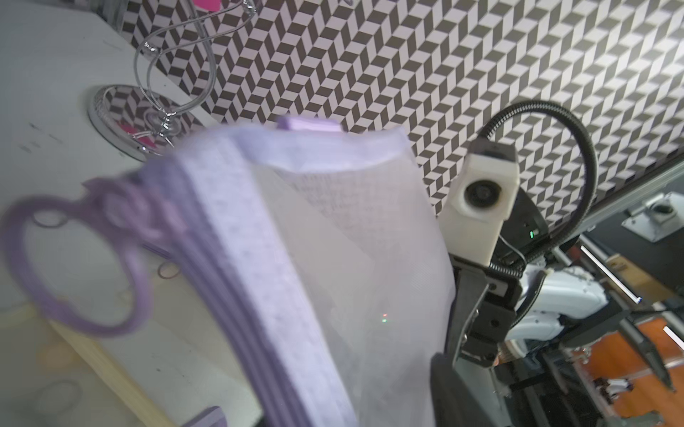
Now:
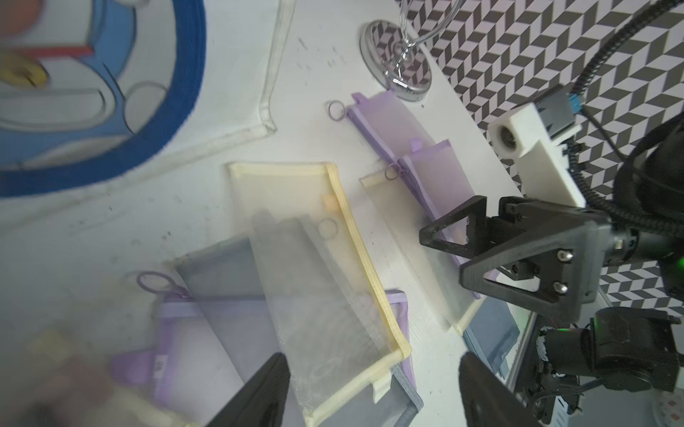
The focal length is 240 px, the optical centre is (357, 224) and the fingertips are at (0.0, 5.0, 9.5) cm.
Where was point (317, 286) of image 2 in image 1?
out of view
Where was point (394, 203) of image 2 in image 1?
[185, 305]
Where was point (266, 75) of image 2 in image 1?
out of view
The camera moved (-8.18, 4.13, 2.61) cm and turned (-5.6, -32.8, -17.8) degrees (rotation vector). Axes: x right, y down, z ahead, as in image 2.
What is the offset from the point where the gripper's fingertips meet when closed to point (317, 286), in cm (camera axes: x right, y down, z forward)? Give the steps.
Same point in image 1: out of view, so can't triangulate
Depth ≈ 23.9 cm
Right of the camera ≈ -4.0 cm
Down from the camera ≈ 5.8 cm
From the fingertips = (right, down, depth) - fingertips = (-4.0, 5.8, 23.9) - (0.0, 5.0, 9.5) = (-4.0, 0.8, 14.4) cm
Between the fingers? no
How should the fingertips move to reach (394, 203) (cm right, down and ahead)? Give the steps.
Same point in image 1: (185, 305)
Lens distortion: small
With the camera's turn undone = (185, 305) rotated by (5.6, 32.8, 17.8) degrees = (336, 241)
Shift in x = 336 - 394 = -58 px
Pixels from centre = 336 - 357 = -21 px
Depth = (focal length * move right - pixels from centre * move ahead) / shift = (240 * (-8.18) - (-21) * 2.61) / (-58) = (-1963.2 - (-54.81)) / (-58) = -1908.39 / (-58) = 32.9 cm
Right of the camera = (x - centre x) * depth / focal length = (394 - 357) * 32.9 / 240 = 5.1 cm
Down from the camera = (y - centre y) * depth / focal length = (203 - 224) * 32.9 / 240 = -2.9 cm
From the fingertips = (right, down, depth) - fingertips = (5.1, -2.9, 32.9) - (0.0, 5.0, 9.5) = (5.1, -7.9, 23.4) cm
Between the fingers? no
